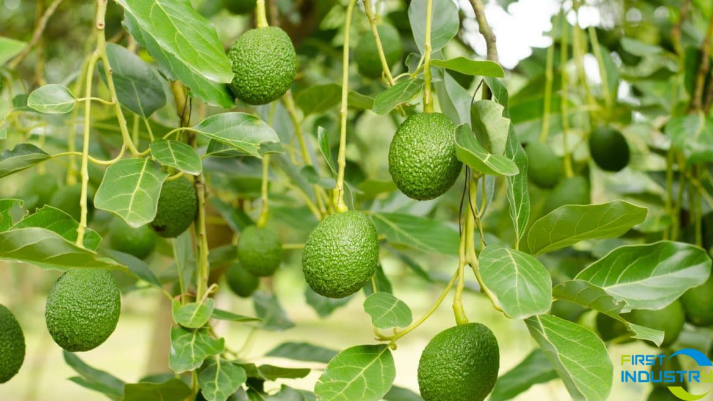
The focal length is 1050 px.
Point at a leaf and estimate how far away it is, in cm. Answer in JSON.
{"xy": [583, 224], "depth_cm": 113.2}
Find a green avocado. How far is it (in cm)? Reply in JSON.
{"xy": [424, 156], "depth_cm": 106.4}
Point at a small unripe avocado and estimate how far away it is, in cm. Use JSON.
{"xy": [340, 254], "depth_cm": 105.9}
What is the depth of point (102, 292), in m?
1.11
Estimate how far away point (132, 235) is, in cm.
146.5
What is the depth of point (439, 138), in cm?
106.7
